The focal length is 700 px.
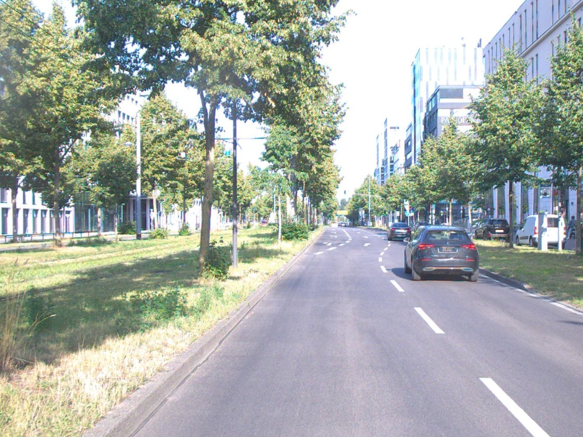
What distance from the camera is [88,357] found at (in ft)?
23.0

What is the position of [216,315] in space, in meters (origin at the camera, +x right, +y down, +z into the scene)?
(-1.05, 1.30, 10.04)

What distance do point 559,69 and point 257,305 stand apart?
17764mm

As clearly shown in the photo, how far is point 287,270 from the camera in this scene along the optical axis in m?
21.2

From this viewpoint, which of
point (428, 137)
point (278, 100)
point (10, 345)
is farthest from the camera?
point (428, 137)

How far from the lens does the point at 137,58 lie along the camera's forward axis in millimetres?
14598

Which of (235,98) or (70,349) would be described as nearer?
(70,349)

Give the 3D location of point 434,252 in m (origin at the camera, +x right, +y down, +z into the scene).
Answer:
(3.62, 0.83, 17.64)

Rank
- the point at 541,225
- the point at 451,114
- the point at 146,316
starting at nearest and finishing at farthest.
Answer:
the point at 146,316
the point at 541,225
the point at 451,114

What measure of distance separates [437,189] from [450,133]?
14.5ft

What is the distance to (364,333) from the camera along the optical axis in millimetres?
9890

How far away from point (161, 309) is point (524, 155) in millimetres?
27018

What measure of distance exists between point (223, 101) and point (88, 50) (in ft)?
10.7

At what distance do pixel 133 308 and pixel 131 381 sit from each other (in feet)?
16.4

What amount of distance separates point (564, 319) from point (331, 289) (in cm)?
579

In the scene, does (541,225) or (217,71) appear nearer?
(217,71)

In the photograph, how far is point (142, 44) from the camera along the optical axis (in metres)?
14.0

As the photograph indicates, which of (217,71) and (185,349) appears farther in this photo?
(217,71)

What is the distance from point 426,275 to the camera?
18.1m

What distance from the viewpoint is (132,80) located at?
45.9 ft

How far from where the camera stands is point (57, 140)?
114 feet

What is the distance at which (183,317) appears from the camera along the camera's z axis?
9687 millimetres

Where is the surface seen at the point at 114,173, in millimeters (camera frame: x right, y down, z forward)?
(-11569, -2774, 47054)
